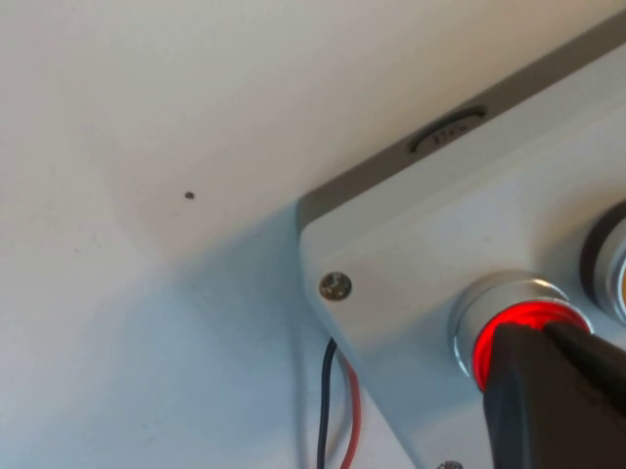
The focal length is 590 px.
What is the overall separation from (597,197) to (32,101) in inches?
6.01

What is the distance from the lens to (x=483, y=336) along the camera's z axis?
116 mm

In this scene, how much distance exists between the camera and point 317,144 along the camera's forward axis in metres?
0.181

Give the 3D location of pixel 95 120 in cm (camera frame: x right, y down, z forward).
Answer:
(-6.3, -3.6, 17.7)

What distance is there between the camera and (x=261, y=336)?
19.9 cm

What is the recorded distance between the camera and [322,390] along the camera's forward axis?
0.205 meters

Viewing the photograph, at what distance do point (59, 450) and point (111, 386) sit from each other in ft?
0.106

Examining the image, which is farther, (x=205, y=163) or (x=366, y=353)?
(x=205, y=163)

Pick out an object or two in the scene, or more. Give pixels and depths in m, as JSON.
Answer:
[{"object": "corner screw", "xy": [335, 285], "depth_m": 0.123}, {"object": "switch", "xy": [533, 312], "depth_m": 0.115}]

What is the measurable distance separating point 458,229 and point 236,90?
87mm

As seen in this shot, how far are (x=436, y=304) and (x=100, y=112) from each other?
11.4cm

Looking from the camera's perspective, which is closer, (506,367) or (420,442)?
(506,367)

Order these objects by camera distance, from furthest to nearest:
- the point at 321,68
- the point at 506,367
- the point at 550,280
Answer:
the point at 321,68 > the point at 550,280 > the point at 506,367

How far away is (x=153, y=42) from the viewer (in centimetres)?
17.1

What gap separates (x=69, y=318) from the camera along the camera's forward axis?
19.5cm

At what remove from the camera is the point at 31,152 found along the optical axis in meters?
0.180

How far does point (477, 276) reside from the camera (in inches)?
4.86

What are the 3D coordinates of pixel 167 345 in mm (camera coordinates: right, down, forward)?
(-47, 35, 199)
